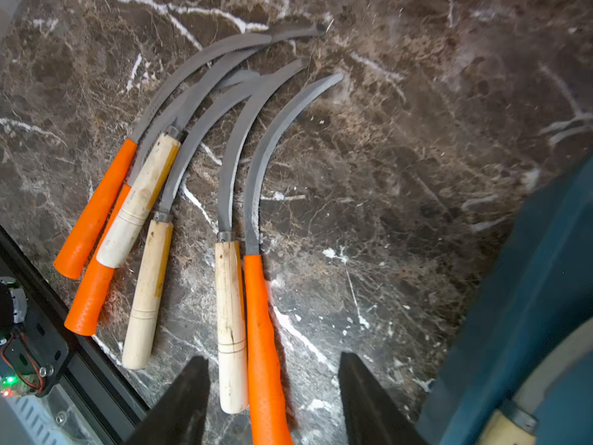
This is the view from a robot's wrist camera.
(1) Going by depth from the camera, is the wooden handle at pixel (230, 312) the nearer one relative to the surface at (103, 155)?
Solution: Yes
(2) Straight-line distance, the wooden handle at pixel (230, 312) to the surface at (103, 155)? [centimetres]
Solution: 21.9 cm
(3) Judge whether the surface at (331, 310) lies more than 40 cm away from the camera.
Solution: No
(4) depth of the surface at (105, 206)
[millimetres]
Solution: 246 mm
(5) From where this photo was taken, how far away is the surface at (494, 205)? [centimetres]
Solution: 19.9 cm
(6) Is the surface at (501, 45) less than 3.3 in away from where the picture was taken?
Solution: No
